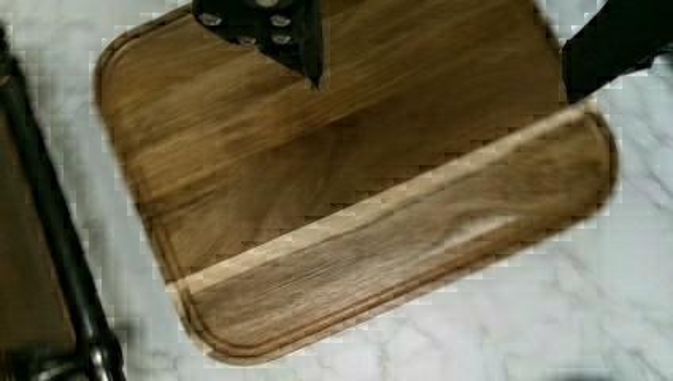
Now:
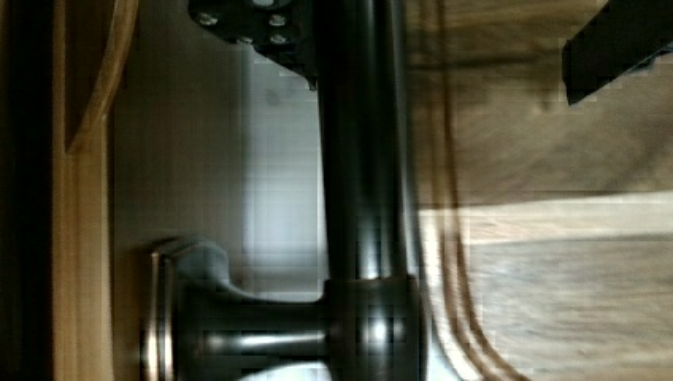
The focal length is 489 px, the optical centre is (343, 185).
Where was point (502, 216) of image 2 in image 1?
[203, 276]
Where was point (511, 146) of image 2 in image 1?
[199, 243]
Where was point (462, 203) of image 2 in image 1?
[185, 276]
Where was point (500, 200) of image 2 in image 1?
[201, 269]
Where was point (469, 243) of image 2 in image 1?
[192, 294]
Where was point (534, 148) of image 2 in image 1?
[209, 241]
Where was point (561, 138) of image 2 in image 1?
[219, 233]
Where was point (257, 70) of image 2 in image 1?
hidden
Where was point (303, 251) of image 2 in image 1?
[120, 324]
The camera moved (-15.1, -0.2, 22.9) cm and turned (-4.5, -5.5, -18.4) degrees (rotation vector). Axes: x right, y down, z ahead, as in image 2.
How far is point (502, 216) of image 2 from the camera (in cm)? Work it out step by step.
In image 1: (203, 276)
Lens distortion: small
With the camera's turn undone = (203, 276) rotated by (4.5, 5.5, 18.4) degrees = (238, 196)
Shift in x = 238 - 502 = -264 px
Pixels from centre = 238 - 343 = -105 px
Depth = (focal length × move right - pixels from centre × move ahead) / shift = (489 × (-15.1) - (-105) × 22.9) / (-264) = (-7383.9 - (-2404.5)) / (-264) = -4979.4 / (-264) = 18.9 cm
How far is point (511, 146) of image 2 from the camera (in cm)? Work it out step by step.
In image 1: (199, 243)
Lens distortion: small
With the camera's turn undone = (199, 243) rotated by (4.5, 5.5, 18.4) degrees = (244, 164)
Shift in x = 244 - 511 = -267 px
Pixels from centre = 244 - 343 = -99 px
Depth = (focal length × move right - pixels from centre × move ahead) / shift = (489 × (-15.1) - (-99) × 22.9) / (-267) = (-7383.9 - (-2267.1)) / (-267) = -5116.8 / (-267) = 19.2 cm
